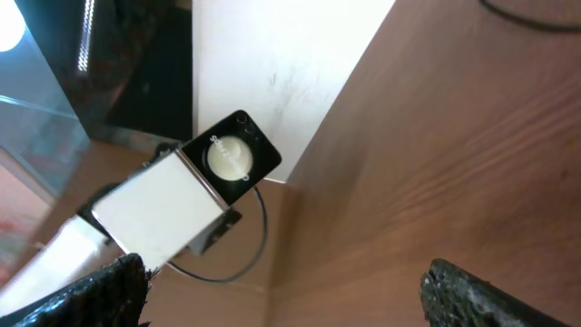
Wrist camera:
Of the spot at pixel (484, 72) and the spot at pixel (113, 108), which lies nearer to the camera? Tell me briefly.
The spot at pixel (484, 72), I think.
Is the spot at pixel (21, 139) at less than 310 cm from the camera? Write 1 for yes and 0 for no.
1
Is the spot at pixel (266, 251) further back in the scene than the spot at pixel (385, 121)? Write 1 for yes and 0 for no.
1
Of the spot at pixel (118, 97) and the spot at pixel (300, 31), which is a longer way from the camera? Tell me briefly.
The spot at pixel (118, 97).
What's the as-the-crow-flies distance from the spot at pixel (118, 97) to the spot at pixel (484, 72)? Tell me briefly.
Around 93.5 cm, point to point.
How far is the spot at pixel (300, 31) away from the spot at pixel (113, 108)? Tell me briefly.
66.9 cm
